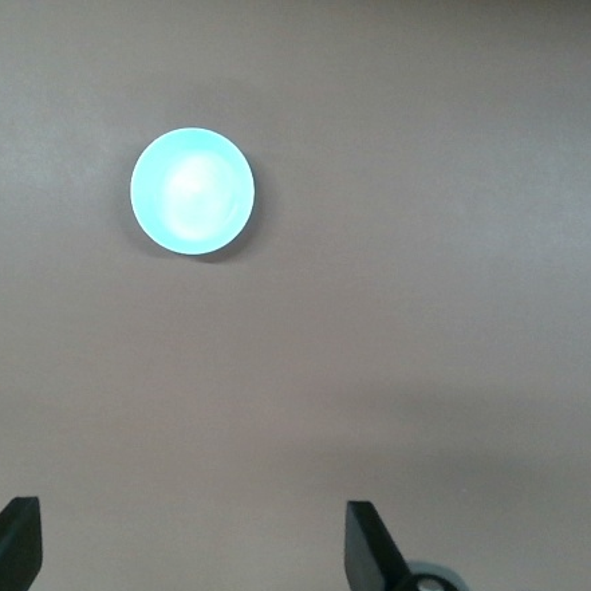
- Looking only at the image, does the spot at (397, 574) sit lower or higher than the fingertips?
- Lower.
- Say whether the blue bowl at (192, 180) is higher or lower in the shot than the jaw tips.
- Higher.
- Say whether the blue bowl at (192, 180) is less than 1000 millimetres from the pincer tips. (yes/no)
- Yes.
